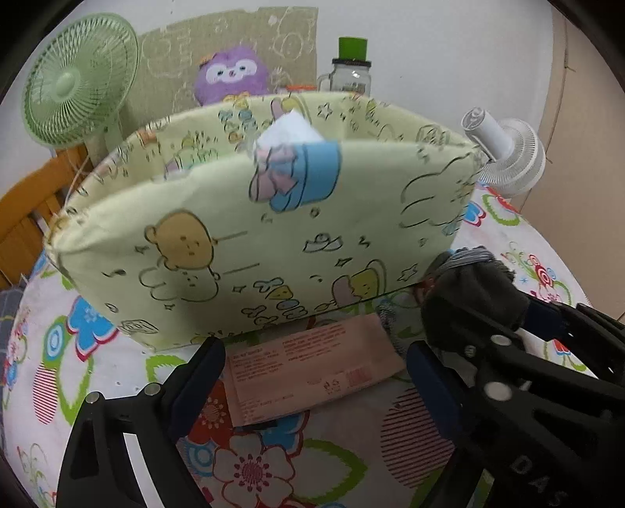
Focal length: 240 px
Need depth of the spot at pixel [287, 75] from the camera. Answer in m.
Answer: 0.385
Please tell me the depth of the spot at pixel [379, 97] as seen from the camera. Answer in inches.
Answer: 18.6
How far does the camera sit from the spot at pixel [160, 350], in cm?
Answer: 11.7
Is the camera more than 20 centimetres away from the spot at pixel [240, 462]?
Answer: no
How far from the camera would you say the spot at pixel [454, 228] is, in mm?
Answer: 116
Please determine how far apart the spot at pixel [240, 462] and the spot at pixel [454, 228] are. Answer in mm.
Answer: 166
